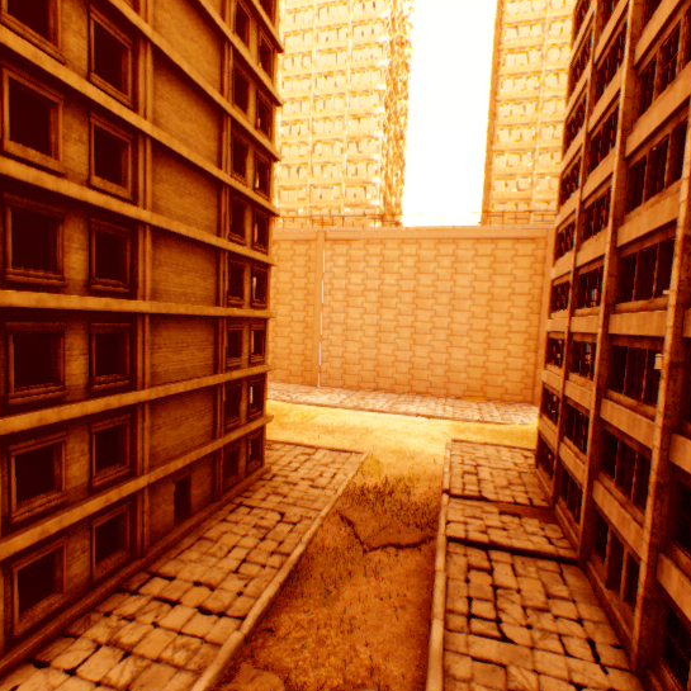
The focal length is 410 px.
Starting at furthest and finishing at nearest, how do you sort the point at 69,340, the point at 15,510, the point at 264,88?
1. the point at 264,88
2. the point at 69,340
3. the point at 15,510

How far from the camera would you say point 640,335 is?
38.8 feet

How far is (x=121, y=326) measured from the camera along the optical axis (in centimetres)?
1338

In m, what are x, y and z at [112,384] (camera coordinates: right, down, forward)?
(-7.58, 1.29, 13.14)

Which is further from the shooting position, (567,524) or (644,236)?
(567,524)

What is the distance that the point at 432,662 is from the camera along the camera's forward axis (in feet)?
33.6

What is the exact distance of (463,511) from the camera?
63.0 ft

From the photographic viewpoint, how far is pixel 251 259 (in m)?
21.5

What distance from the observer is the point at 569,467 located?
57.9 feet

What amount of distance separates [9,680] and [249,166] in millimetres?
21002

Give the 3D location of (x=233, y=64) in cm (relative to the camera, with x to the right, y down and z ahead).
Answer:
(-514, -1294, 1896)

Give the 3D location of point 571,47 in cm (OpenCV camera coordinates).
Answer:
(1273, -1679, 2330)

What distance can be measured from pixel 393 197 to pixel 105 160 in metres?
59.4

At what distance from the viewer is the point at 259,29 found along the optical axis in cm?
2109

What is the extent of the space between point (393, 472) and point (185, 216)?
1877 centimetres

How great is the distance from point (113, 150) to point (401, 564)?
18200mm

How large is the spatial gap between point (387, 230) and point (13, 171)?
130 feet

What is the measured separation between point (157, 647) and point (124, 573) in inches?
140

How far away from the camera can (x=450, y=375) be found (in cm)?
4527

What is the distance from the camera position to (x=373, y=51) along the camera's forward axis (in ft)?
181

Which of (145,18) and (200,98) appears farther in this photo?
(200,98)

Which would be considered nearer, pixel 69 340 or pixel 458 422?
pixel 69 340

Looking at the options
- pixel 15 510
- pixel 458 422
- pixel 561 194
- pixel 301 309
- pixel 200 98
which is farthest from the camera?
pixel 301 309
